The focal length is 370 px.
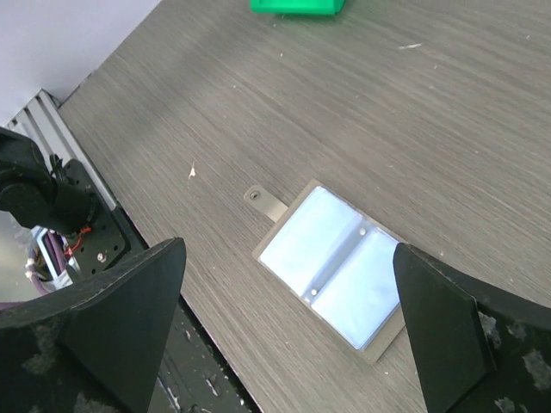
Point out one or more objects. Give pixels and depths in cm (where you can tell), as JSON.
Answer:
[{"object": "green plastic bin", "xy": [297, 5]}, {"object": "flat grey bifold card holder", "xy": [331, 262], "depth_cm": 34.4}, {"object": "grey wood-grain desk", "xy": [460, 129], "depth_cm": 34.8}]

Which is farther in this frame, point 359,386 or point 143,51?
point 143,51

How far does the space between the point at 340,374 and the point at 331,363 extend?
0.038ft

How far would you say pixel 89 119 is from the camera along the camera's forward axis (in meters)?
0.60

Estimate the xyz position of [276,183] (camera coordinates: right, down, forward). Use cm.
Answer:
(0.2, -2.5, 41.3)

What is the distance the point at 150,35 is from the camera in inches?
23.90

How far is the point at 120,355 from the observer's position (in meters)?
0.10

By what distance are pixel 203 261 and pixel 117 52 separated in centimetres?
42.2

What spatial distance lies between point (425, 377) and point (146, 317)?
0.288 ft

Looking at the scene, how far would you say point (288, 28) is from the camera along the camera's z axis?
488 mm

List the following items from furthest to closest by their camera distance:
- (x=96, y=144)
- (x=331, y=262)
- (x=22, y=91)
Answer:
(x=22, y=91) → (x=96, y=144) → (x=331, y=262)

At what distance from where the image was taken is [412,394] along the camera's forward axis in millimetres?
291

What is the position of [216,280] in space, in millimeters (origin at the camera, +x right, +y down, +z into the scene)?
(-63, 79, 402)

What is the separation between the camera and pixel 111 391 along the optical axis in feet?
0.31

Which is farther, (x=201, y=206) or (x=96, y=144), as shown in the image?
(x=96, y=144)

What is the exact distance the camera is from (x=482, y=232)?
0.31 metres

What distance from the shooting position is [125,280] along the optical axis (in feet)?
0.34

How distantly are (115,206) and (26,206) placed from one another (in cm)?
10.6
